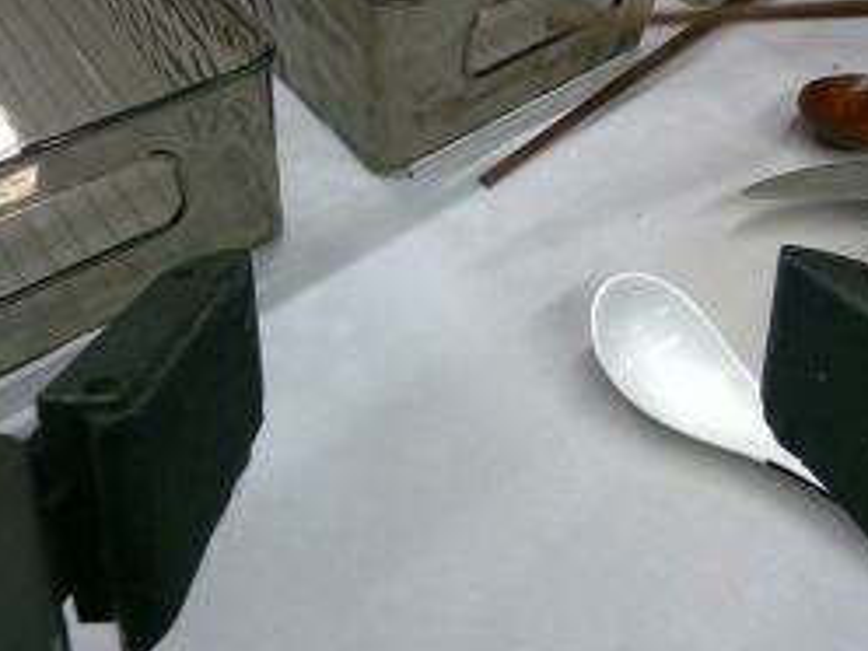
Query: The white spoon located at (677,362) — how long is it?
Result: 6.9 centimetres.
